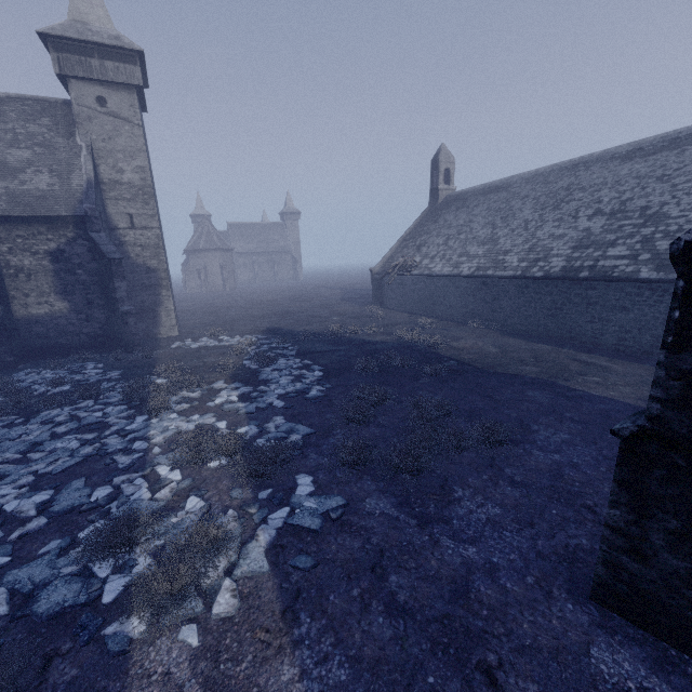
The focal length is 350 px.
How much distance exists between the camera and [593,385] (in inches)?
413

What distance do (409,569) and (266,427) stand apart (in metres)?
5.08

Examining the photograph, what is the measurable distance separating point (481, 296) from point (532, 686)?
18429 mm

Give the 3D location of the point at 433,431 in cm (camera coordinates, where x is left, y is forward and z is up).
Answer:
(-190, 754, -187)

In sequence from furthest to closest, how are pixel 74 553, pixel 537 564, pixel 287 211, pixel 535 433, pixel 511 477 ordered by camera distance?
pixel 287 211
pixel 535 433
pixel 511 477
pixel 74 553
pixel 537 564

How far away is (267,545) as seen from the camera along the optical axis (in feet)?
16.9

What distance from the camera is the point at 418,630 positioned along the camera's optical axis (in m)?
3.90

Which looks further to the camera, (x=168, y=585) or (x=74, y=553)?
(x=74, y=553)

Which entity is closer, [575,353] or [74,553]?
[74,553]

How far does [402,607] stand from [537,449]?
15.4ft

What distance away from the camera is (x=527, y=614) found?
4008mm

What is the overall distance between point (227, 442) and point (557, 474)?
6800 millimetres

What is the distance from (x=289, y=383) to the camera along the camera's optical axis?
11891 millimetres

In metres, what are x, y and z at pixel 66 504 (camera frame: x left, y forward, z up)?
(5.05, 6.25, -2.86)

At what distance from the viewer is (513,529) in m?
5.25

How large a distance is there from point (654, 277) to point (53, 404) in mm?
20671

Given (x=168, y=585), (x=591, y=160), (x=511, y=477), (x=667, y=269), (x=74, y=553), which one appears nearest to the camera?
(x=168, y=585)

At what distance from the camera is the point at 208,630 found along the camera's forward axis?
4.02 m

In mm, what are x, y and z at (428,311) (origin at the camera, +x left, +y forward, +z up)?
(-5816, 24328, 2395)

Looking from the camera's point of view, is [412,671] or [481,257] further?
[481,257]

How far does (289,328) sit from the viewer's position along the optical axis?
22.5 m

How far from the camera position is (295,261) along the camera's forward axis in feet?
257

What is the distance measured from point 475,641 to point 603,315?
14.4 metres
